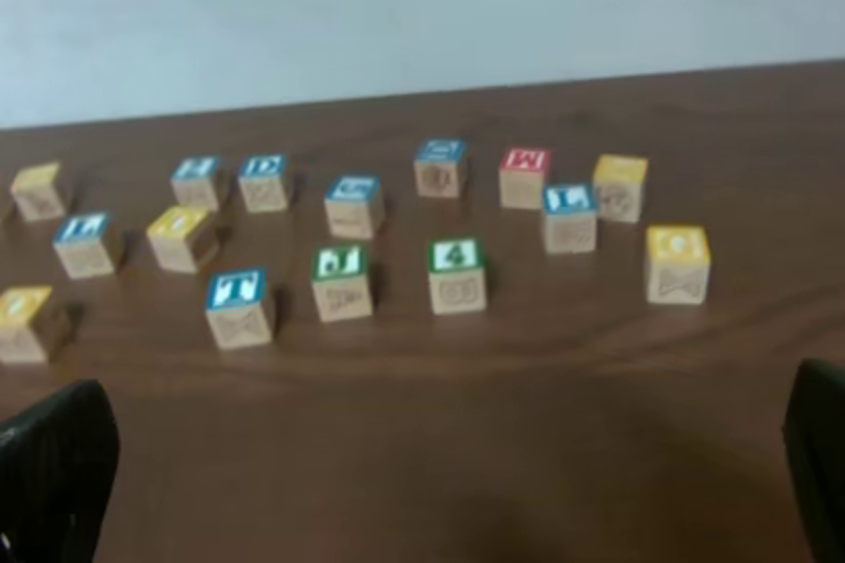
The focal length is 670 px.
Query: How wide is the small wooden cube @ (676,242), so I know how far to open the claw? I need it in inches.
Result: Roughly 1.2 inches
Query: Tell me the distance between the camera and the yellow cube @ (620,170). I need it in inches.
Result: Roughly 16.8 inches
